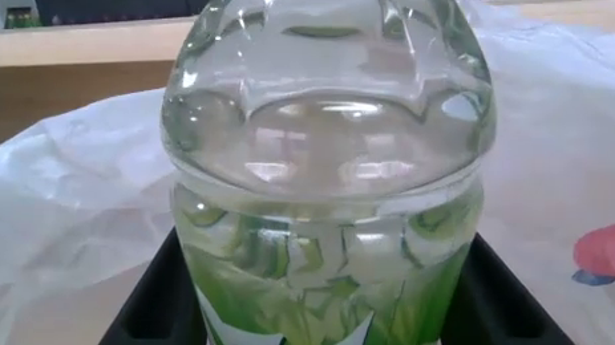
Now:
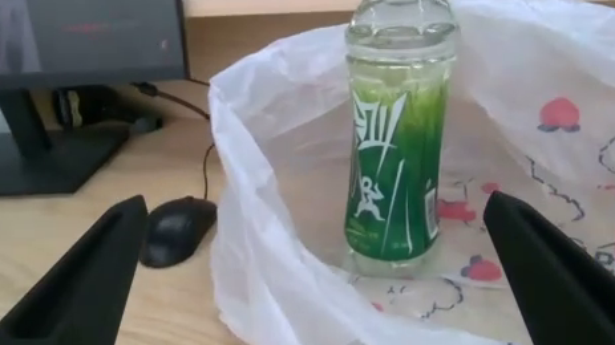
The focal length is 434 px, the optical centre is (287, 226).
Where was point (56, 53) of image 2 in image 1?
out of view
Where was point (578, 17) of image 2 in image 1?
out of view
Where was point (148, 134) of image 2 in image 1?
out of view
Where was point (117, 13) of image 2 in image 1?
out of view
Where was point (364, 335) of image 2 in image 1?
out of view
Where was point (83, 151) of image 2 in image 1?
out of view
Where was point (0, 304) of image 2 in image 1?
out of view
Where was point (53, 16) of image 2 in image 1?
out of view
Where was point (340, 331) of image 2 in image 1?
out of view
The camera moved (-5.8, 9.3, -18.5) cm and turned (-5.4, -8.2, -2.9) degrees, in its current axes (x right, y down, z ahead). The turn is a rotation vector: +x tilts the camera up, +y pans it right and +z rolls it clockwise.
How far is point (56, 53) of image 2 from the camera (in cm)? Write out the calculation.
Match in image 1: out of view, so can't triangulate
Depth ≈ 49.4 cm
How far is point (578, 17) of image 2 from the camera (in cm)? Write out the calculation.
Match in image 1: out of view, so can't triangulate
Depth ≈ 29.6 cm
